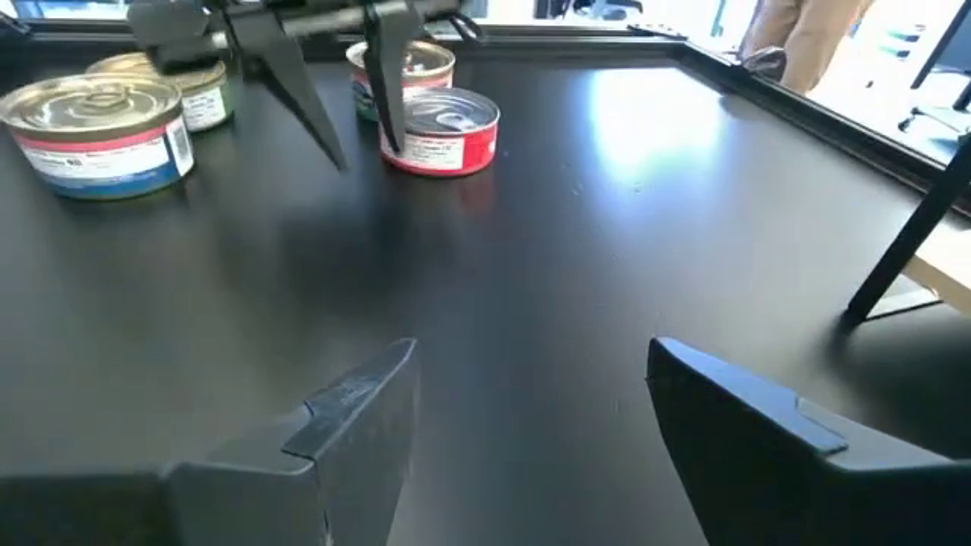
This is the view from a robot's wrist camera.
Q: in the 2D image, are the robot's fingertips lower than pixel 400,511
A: No.
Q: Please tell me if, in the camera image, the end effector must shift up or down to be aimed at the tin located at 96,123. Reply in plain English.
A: To face the tin located at 96,123 head-on, the arm should shift in its camera frame up.
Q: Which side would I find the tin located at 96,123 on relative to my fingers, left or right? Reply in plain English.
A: To line up with the tin located at 96,123, the gripper must shift left.
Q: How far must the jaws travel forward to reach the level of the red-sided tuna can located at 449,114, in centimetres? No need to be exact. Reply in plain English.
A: Counting only the direction the gripper points, the red-sided tuna can located at 449,114 is ahead of the jaw tips by 26 centimeters.
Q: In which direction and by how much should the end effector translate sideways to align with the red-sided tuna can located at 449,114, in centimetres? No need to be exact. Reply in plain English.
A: Seen from the wrist camera, the red-sided tuna can located at 449,114 is offset from the fingertips by 4 centimeters left.
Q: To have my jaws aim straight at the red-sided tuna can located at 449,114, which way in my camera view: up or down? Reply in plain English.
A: In the gripper's camera frame, the direction toward the red-sided tuna can located at 449,114 is up.
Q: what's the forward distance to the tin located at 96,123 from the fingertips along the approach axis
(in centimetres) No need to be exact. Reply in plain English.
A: In the pointing direction, the distance still to close between the jaws and the tin located at 96,123 is 18 centimeters.
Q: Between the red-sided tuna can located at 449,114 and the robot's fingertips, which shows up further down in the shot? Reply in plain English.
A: In the shot, the robot's fingertips appear further down.
